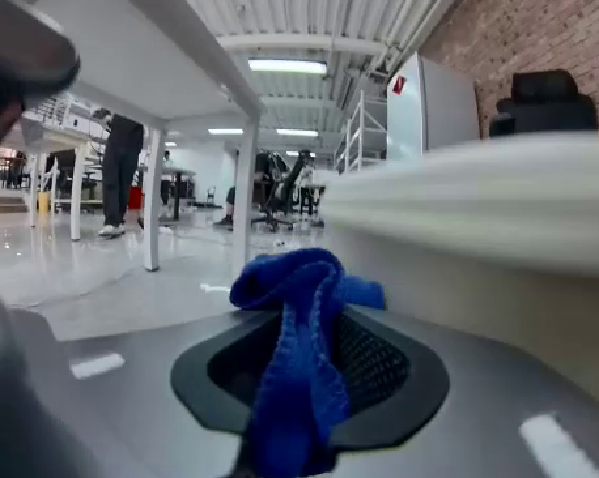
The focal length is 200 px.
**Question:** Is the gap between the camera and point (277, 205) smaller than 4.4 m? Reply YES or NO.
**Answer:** YES

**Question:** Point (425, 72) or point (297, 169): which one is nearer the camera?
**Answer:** point (425, 72)

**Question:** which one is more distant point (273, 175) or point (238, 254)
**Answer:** point (273, 175)

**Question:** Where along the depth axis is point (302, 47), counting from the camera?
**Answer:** around 2.00 m

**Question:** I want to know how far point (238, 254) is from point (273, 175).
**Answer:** around 1.77 m

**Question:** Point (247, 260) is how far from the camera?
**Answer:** around 0.76 m

